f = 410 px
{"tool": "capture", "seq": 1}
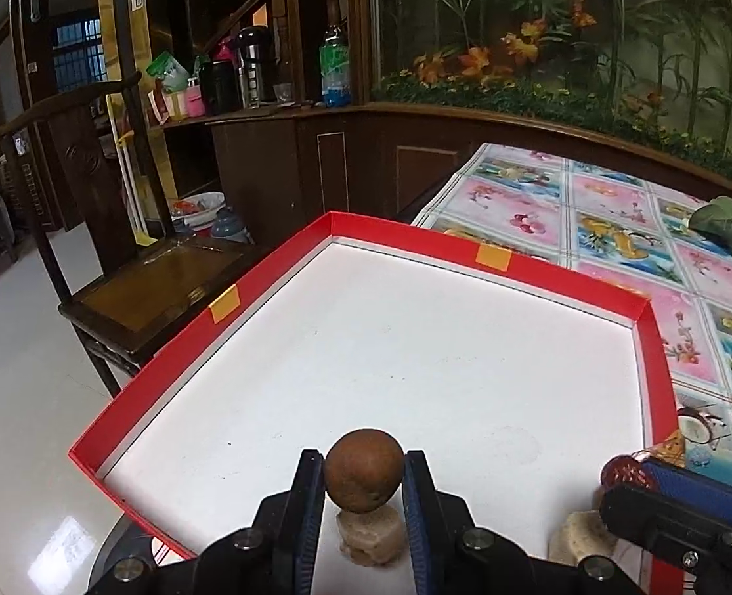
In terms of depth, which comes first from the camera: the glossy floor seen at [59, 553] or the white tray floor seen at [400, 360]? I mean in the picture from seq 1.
the white tray floor

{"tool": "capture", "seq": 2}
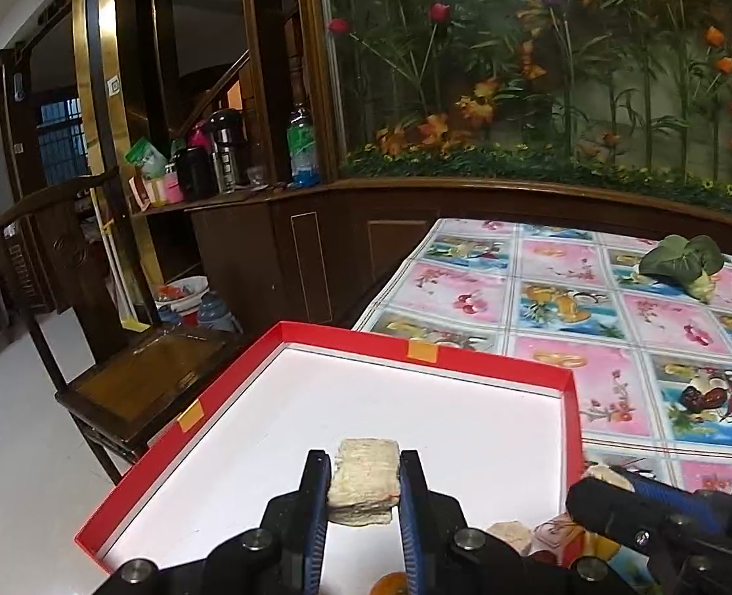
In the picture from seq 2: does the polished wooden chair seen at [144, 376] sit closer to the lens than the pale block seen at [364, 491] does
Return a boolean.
false

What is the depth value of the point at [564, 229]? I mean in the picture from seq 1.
approx. 0.407 m

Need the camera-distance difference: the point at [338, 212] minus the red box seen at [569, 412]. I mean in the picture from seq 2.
approx. 1.286 m

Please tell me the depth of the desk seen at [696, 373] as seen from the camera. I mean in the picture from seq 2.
approx. 0.299 m

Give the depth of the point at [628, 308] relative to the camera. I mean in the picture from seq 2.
approx. 0.427 m

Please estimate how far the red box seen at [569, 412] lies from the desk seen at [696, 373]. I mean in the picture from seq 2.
approx. 0.187 m

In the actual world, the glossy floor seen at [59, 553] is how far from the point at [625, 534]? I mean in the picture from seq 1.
approx. 1.241 m

